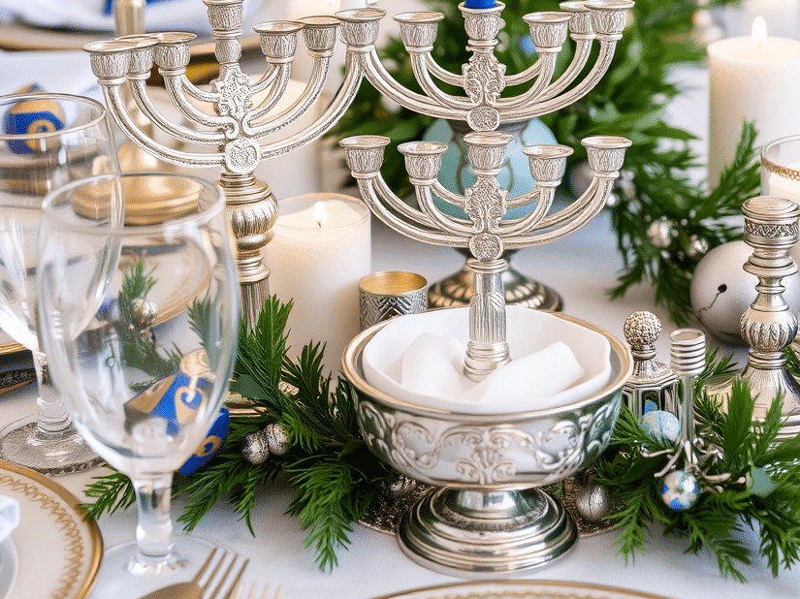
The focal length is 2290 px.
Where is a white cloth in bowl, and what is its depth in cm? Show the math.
Position in the image: (504, 390)
Endpoints: (363, 362), (608, 364)
Span in the image = sqrt((608 - 363)**2 + (364 - 362)**2) = 245 px
Physical span ~ 12.3 cm
Distance = focal length * physical span / span in the image = 2290 * 12.3 / 245 = 115.0 cm
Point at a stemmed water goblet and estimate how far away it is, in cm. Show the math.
Position in the image: (143, 348)
Endpoints: (131, 175), (154, 584)
Span in the image = sqrt((154 - 131)**2 + (584 - 175)**2) = 410 px
Physical span ~ 19.4 cm
Distance = focal length * physical span / span in the image = 2290 * 19.4 / 410 = 108.4 cm
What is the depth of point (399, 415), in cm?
110.7
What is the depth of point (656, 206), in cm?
145.9
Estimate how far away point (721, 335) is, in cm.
134.0
